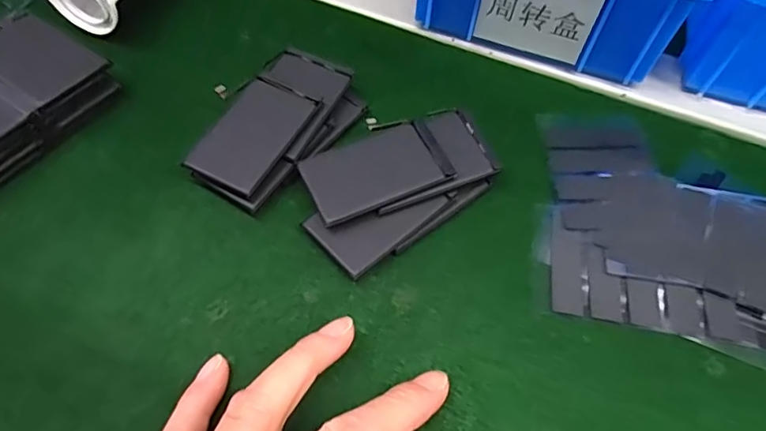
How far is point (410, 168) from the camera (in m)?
0.223
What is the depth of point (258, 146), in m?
0.230
